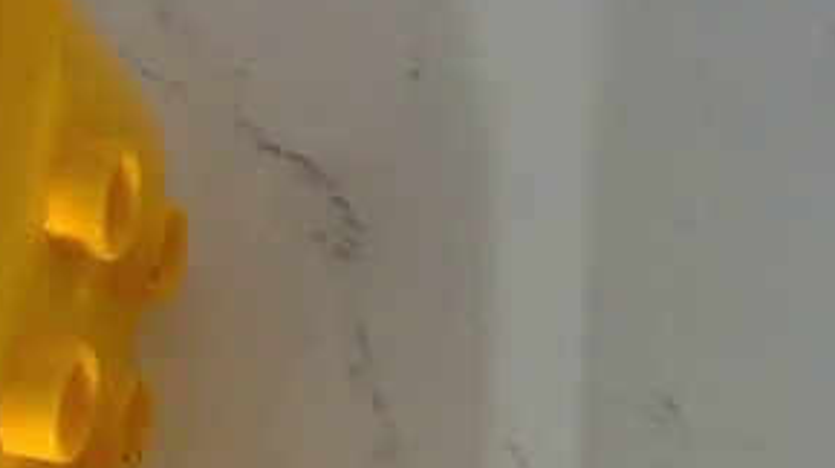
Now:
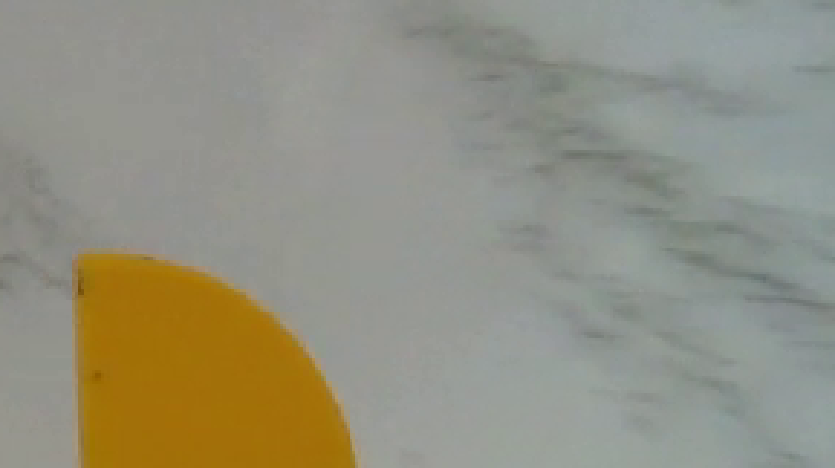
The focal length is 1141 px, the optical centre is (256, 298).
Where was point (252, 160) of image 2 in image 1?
out of view
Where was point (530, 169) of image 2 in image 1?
out of view
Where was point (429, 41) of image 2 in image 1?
out of view
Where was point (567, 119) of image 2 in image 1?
out of view
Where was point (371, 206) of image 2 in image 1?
out of view
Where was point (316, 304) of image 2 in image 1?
[502, 96]
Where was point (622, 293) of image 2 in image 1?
out of view
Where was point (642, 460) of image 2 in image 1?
out of view
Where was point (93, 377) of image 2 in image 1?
moved
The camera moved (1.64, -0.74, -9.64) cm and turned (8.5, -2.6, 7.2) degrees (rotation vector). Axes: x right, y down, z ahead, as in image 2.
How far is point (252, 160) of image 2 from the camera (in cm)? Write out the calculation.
In image 1: out of view, so can't triangulate
Depth by eye ≈ 22.1 cm
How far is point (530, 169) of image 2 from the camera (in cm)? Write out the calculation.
In image 1: out of view, so can't triangulate
Depth by eye ≈ 20.6 cm
